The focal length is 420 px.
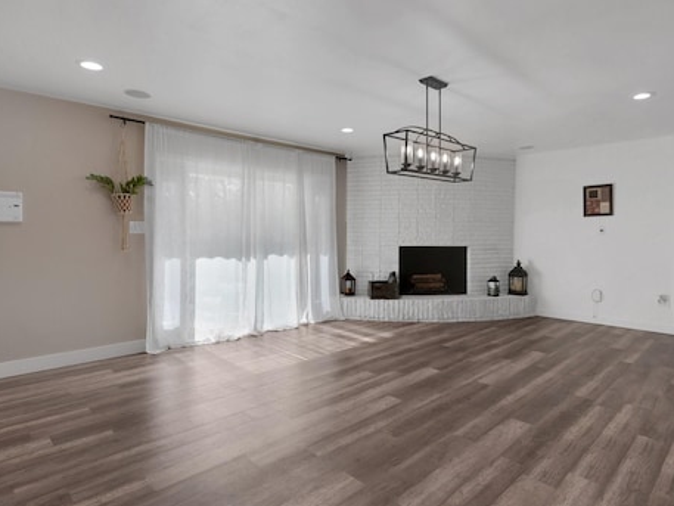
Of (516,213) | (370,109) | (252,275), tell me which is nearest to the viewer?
(370,109)

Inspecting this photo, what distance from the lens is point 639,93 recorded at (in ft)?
11.9

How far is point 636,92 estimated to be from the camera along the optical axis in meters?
3.58

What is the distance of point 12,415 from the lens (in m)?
3.02

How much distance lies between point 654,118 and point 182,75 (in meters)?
4.74

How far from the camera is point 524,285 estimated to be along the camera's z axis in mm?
6426

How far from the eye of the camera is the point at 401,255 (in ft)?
21.6

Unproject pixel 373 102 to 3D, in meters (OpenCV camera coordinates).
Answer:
(0.35, -1.42, 3.92)

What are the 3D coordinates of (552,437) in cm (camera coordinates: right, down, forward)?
(135, 115, 265)

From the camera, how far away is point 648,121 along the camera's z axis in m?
4.53

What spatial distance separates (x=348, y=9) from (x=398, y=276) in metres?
4.55

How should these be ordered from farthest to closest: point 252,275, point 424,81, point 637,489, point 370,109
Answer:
point 252,275
point 370,109
point 424,81
point 637,489

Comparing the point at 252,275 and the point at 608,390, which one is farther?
the point at 252,275

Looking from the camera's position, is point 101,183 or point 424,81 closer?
point 424,81

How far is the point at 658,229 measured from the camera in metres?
5.28

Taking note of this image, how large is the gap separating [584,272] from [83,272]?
245 inches

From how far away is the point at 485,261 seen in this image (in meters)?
6.55

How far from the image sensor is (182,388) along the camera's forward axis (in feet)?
11.5

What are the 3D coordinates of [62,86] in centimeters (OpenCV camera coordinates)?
(-235, -143, 363)

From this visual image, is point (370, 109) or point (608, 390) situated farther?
point (370, 109)

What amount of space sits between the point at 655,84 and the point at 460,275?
375cm

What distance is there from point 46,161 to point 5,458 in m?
2.59

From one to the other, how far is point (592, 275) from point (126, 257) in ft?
19.5
